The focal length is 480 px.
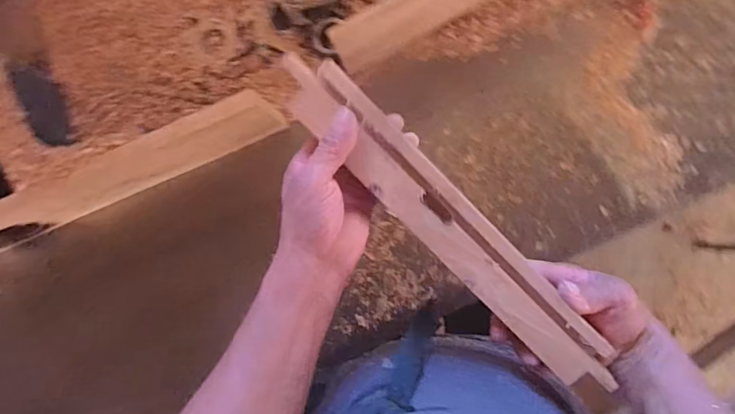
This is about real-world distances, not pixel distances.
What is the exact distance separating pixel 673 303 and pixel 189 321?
1.228 meters

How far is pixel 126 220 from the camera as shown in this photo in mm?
682

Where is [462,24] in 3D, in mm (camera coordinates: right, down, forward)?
(122, -233, 609)

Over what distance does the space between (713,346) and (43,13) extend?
4.029 ft

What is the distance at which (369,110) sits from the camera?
0.388 m

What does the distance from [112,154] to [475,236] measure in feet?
1.365

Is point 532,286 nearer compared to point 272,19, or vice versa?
point 532,286

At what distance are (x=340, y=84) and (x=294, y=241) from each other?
0.429ft

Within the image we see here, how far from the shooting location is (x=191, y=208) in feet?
2.280

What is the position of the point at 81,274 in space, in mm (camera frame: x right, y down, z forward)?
(-411, 97, 681)

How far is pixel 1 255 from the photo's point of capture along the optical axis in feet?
2.275

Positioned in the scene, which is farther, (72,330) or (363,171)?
(72,330)

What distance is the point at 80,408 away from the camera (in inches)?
26.10

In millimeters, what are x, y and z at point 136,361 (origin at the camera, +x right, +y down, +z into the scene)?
(-335, 225, 690)

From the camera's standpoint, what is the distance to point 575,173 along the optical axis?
592mm

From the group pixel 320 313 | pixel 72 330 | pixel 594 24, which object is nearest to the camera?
pixel 320 313

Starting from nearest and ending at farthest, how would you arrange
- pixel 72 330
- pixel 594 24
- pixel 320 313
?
pixel 320 313, pixel 594 24, pixel 72 330

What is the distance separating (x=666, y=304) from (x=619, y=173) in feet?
2.913

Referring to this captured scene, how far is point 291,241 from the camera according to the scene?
0.363 metres

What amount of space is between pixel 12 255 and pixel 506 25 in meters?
0.762

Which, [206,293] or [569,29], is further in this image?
[206,293]

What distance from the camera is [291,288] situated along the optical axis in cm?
36.4

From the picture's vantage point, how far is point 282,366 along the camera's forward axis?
1.170 ft
